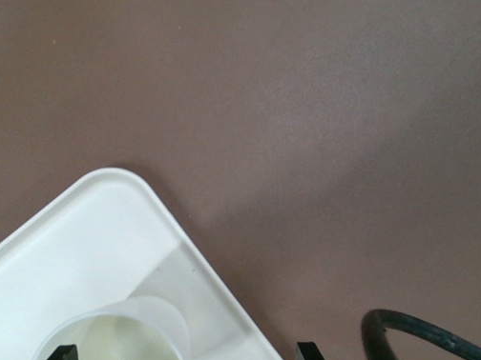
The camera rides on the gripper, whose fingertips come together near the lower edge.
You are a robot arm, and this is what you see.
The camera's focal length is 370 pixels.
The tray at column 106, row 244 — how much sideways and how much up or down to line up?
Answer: To aim the arm at the tray at column 106, row 244, jog it 0.060 m to the left and 0.029 m up.
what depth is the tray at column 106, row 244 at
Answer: The tray at column 106, row 244 has a depth from the camera of 0.251 m.
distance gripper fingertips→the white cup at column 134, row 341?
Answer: The gap between the jaw tips and the white cup at column 134, row 341 is about 0.095 m.
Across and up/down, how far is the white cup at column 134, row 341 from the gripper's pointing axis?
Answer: In the gripper's frame, pointing the fingers straight at the white cup at column 134, row 341 calls for a shift of 0.040 m to the left and 0.034 m down.
